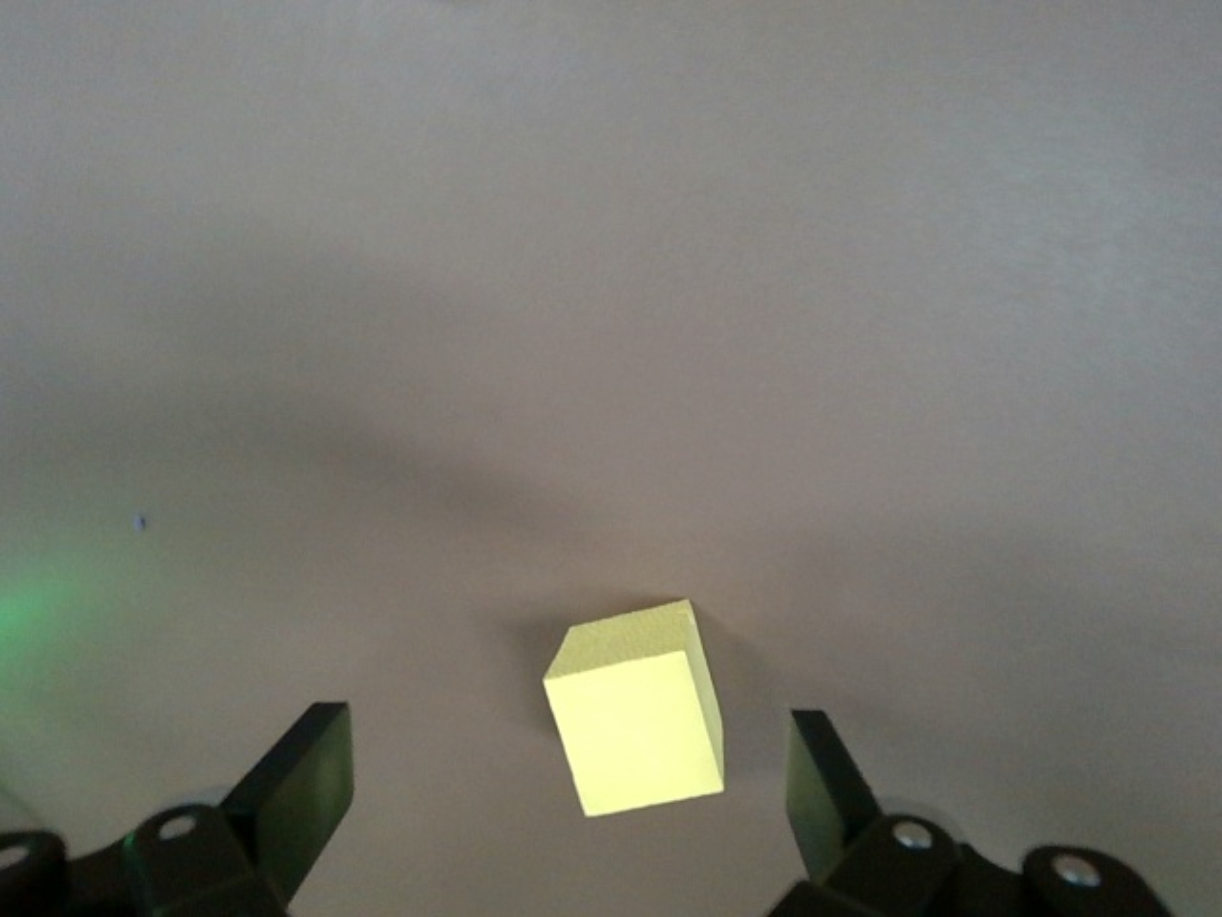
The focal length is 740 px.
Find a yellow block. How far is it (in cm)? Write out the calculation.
Location: (638, 711)
Opposite edges: (611, 618), (658, 803)
Size in pixels = √((658 - 611)² + (803 - 618)²) = 191 px
Physical size ≈ 8.1 cm
Depth = focal length · physical size / size in pixels = 740 · 8.1 / 191 = 31.4 cm
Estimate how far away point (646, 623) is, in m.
0.334
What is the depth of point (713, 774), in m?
0.301
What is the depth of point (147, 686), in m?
0.400
